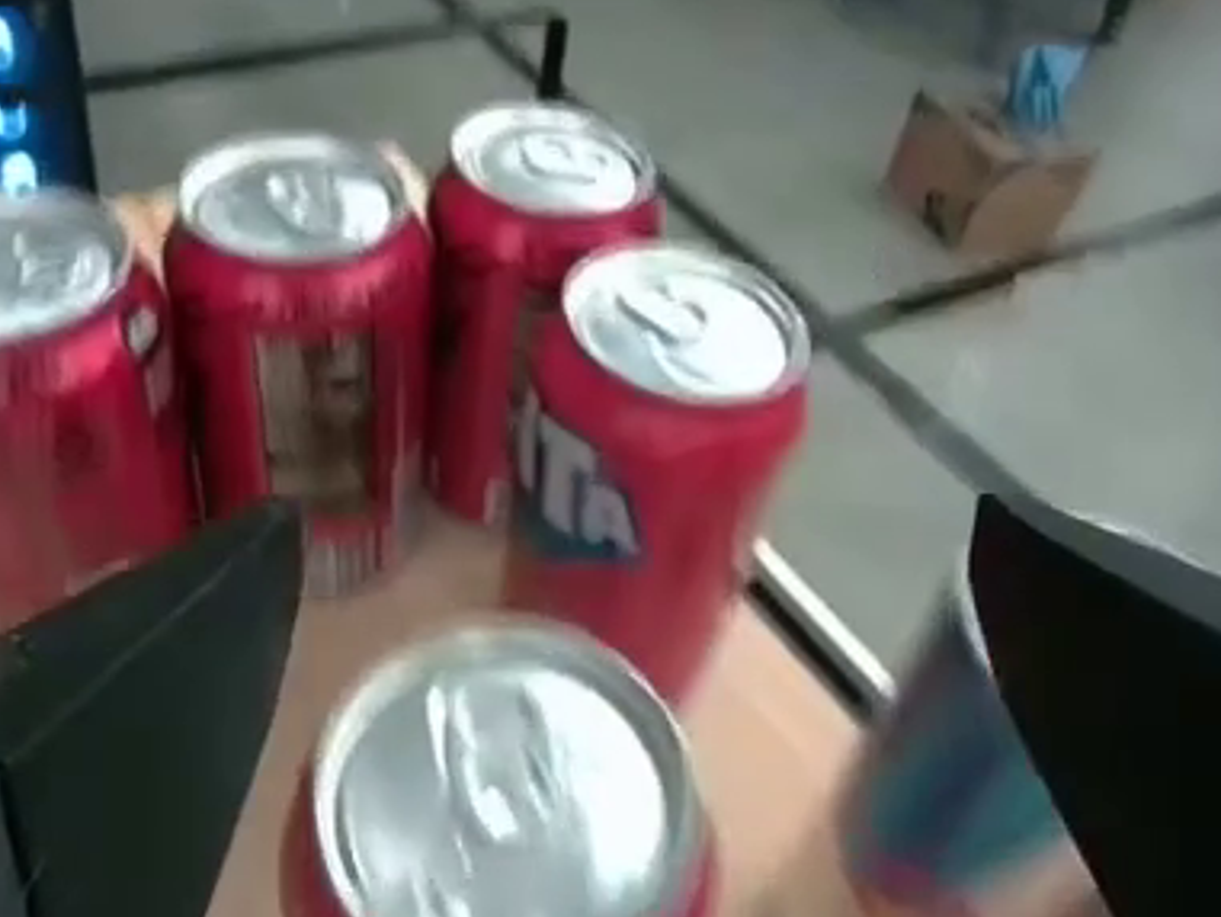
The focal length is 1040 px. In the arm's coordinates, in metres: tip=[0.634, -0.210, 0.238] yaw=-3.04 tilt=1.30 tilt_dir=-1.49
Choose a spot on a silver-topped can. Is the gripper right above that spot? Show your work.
Silver-topped can: at (498, 783)
Going straight down, the gripper lands at: (598, 815)
Error right in the picture ~ -0.014 m
Error up in the picture ~ 0.003 m
Picture right, in the arm's axes = (cos(yaw), sin(yaw)) = (cos(-3.04), sin(-3.04)) = (-0.995, -0.101)
Picture up, in the arm's axes = (-sin(yaw), cos(yaw)) = (0.101, -0.995)
Move = error right * picture right + error up * picture up = -0.014 * (-0.995, -0.101) + 0.003 * (0.101, -0.995) = (0.014, -0.002) m
Goal = tip + move = (0.634, -0.210) + (0.014, -0.002) = (0.648, -0.212) m
Length of the move = sqrt(0.014**2 + (-0.002)**2) = 0.014 m
Lined up (within 0.02 m)? 0.014 < 0.02, so yes
